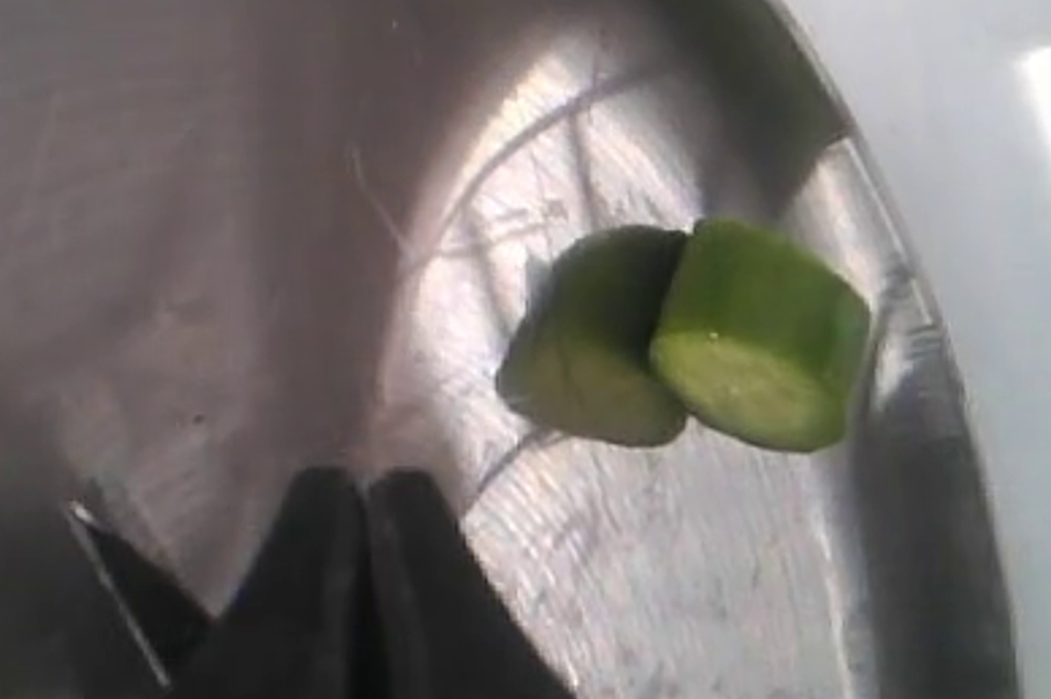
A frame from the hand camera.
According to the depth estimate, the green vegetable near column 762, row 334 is 175 millimeters from the camera.
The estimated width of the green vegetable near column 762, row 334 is 26 millimeters.
